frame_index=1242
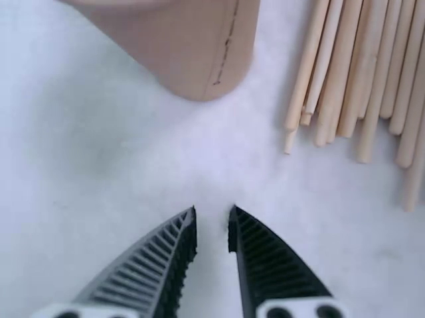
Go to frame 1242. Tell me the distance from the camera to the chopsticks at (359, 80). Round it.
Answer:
5 in.
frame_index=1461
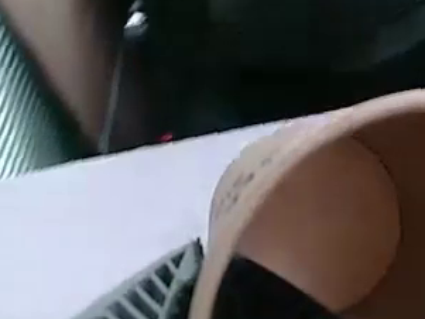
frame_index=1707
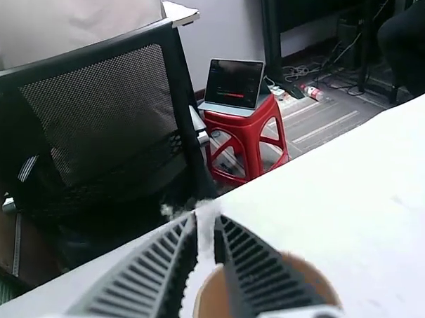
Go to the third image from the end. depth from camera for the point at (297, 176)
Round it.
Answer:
6 in.
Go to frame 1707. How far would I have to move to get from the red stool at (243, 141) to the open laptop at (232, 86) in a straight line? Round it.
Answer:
9 in.
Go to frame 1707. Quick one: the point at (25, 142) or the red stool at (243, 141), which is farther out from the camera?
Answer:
The red stool at (243, 141).
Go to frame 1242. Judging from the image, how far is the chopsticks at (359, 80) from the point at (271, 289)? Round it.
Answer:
4 in.
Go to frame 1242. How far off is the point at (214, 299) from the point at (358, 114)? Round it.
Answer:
4 in.
